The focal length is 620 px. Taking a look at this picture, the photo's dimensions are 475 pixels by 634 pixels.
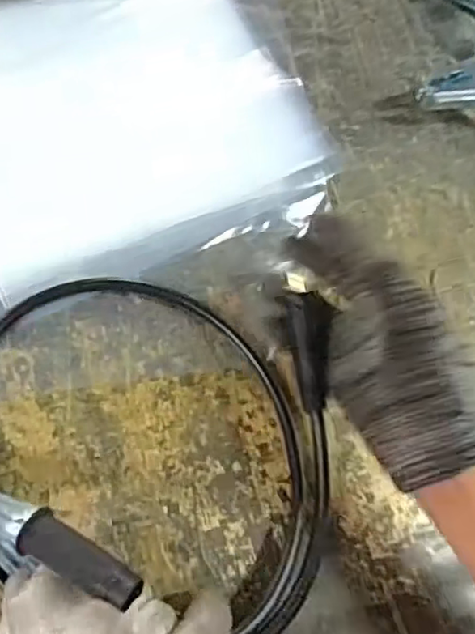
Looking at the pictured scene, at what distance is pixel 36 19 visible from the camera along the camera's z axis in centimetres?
45.8

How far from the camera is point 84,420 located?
37.9cm

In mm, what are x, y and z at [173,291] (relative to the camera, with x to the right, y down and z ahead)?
(-47, -18, 419)

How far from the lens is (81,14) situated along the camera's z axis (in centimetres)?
46.8

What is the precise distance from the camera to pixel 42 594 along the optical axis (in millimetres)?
297

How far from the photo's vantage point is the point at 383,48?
0.518m

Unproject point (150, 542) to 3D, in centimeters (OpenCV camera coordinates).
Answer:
(-5.5, 13.2, 36.7)

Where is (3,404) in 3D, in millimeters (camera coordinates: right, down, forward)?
(-149, 55, 372)

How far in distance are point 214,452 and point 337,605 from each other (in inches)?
4.29

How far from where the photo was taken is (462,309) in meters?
0.454

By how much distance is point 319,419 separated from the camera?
378 mm

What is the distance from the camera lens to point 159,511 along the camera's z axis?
374 millimetres

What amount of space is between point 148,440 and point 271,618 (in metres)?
0.118

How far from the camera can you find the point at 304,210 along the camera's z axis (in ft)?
1.467

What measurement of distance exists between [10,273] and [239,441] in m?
0.186
